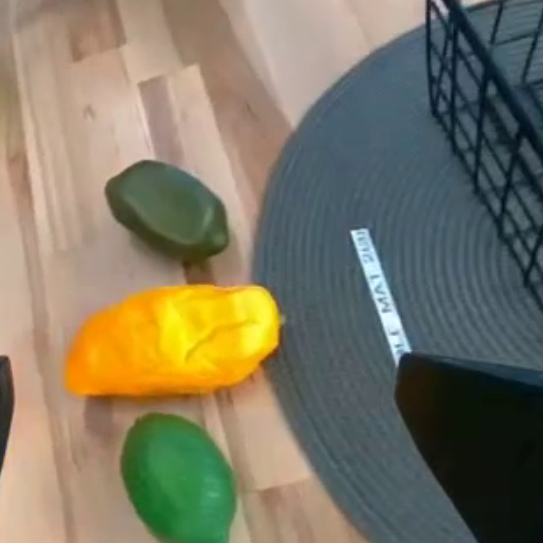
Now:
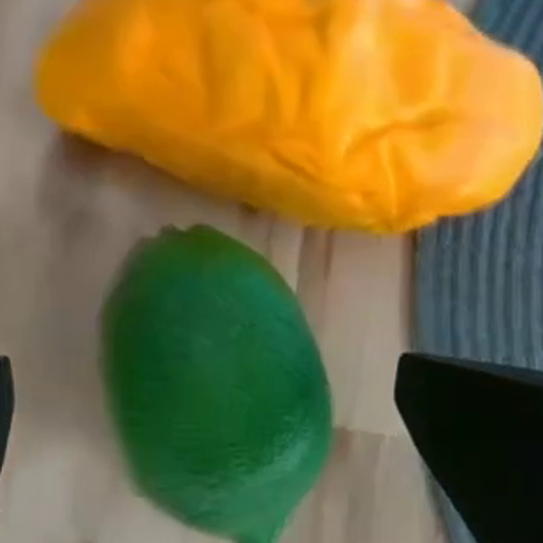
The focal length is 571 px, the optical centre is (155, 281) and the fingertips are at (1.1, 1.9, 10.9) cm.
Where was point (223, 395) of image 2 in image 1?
[173, 477]
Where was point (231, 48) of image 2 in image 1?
[124, 343]
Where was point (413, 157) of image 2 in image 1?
[211, 353]
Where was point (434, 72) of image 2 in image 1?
[204, 315]
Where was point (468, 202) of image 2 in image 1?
[259, 356]
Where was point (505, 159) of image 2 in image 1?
[262, 332]
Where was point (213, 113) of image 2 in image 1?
[128, 369]
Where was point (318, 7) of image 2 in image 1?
[151, 316]
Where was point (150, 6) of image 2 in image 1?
[92, 337]
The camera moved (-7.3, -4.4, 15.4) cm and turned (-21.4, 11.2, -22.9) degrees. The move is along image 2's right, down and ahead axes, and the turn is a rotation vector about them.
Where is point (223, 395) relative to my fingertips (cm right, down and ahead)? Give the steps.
In image 1: (173, 477)
Lens distortion: small
Corrected for the turn = (173, 477) rotated by (21.4, -11.2, 22.9) degrees = (30, 233)
Shift in x = 30 − 223 = -193 px
Pixels from centre = 30 − 155 = -125 px
Depth = (focal length × move right − pixels from centre × move ahead) / shift = (571 × (-7.3) − (-125) × 15.4) / (-193) = (-4168.3 − (-1925)) / (-193) = -2243.3 / (-193) = 11.6 cm
Right of the camera = (x − centre x) × depth / focal length = (223 − 155) × 11.6 / 571 = 1.4 cm
Down from the camera = (y − centre y) × depth / focal length = (395 − 281) × 11.6 / 571 = 2.3 cm
From the fingertips = (right, down, depth) − fingertips = (1.4, 2.3, 11.6) − (1.1, 1.9, 10.9) = (0.3, 0.4, 0.7) cm
Between the fingers? maybe
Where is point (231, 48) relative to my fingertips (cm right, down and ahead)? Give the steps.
In image 1: (124, 343)
Lens distortion: small
Corrected for the turn = (124, 343) rotated by (21.4, -11.2, 22.9) degrees = (29, 87)
Shift in x = 29 − 231 = -202 px
Pixels from centre = 29 − 155 = -126 px
Depth = (focal length × move right − pixels from centre × move ahead) / shift = (571 × (-7.3) − (-126) × 15.4) / (-202) = (-4168.3 − (-1940.4)) / (-202) = -2227.9 / (-202) = 11.0 cm
Right of the camera = (x − centre x) × depth / focal length = (231 − 155) × 11.0 / 571 = 1.5 cm
Down from the camera = (y − centre y) × depth / focal length = (48 − 281) × 11.0 / 571 = -4.5 cm
From the fingertips = (right, down, depth) − fingertips = (1.5, -4.5, 11.0) − (1.1, 1.9, 10.9) = (0.4, -6.4, 0.1) cm
Between the fingers? no
